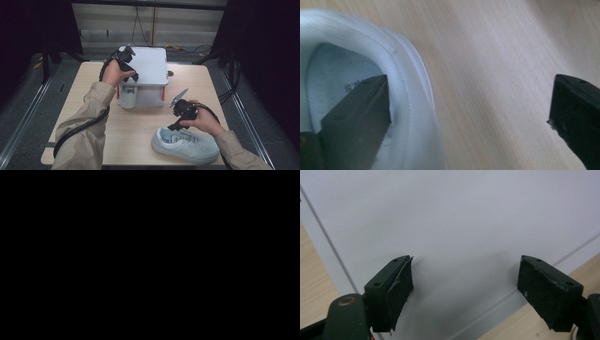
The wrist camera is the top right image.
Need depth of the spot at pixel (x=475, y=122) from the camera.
18.5 centimeters or so.
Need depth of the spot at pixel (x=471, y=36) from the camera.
18.8 centimeters or so.
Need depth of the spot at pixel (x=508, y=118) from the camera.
18.3 centimeters or so.
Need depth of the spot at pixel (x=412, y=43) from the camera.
19.2 centimeters or so.
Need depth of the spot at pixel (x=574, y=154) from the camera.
17.8 centimeters or so.
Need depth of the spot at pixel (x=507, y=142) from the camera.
18.2 centimeters or so.
